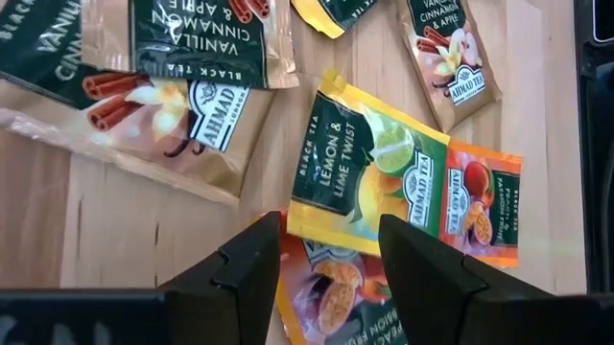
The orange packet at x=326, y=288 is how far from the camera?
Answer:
Roughly 12.3cm from the viewpoint.
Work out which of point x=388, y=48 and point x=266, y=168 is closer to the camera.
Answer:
That's point x=266, y=168.
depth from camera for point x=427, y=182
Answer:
14.9cm or so.
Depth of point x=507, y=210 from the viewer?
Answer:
The camera is 18.0cm from point x=507, y=210.
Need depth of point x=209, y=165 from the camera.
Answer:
I'd say 10.3cm.
